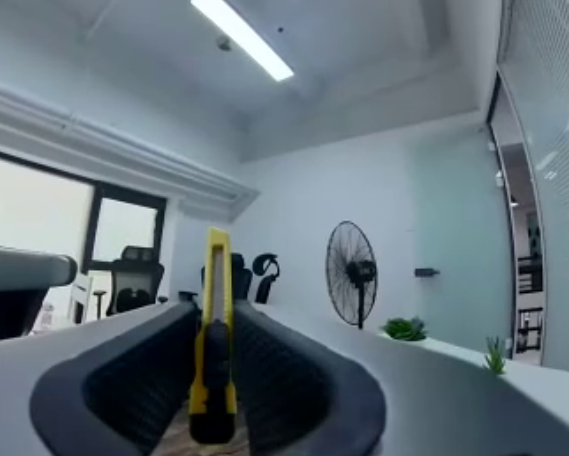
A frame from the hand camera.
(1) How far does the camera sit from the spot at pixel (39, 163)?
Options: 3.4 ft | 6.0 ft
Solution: 6.0 ft
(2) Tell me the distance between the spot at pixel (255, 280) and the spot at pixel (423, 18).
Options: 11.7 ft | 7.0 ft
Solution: 11.7 ft
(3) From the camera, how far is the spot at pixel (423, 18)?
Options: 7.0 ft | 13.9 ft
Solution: 7.0 ft
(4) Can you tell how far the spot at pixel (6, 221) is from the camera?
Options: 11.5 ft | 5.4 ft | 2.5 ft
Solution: 5.4 ft
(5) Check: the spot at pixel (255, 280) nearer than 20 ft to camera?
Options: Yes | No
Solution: Yes
